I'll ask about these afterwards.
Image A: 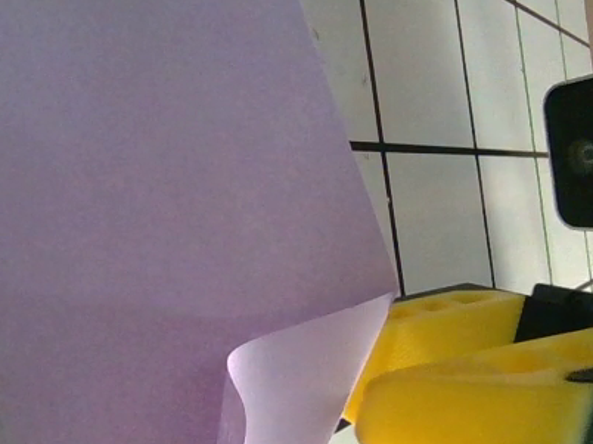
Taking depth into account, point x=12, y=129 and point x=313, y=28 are 13.0cm apart.
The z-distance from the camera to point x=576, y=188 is 16.9cm.
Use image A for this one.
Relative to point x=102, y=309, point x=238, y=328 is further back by 3.4cm.
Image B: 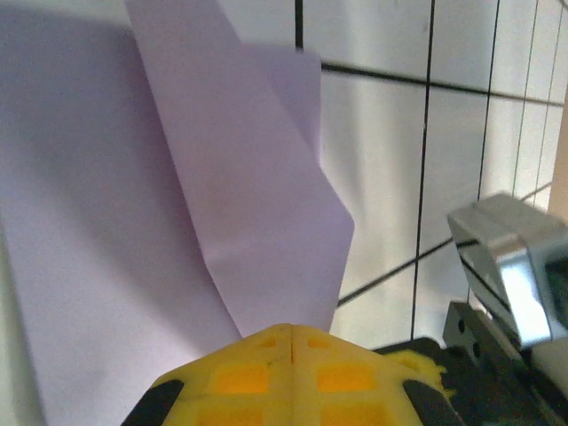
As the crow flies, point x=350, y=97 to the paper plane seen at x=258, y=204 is 6.3cm.
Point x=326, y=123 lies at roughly 13.6cm from the camera.
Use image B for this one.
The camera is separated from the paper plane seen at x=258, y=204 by 11.8cm.
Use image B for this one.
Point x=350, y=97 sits 14.3cm from the camera.
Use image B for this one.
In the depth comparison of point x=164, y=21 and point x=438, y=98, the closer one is point x=164, y=21.
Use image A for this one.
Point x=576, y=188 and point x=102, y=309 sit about 13.0cm from each other.
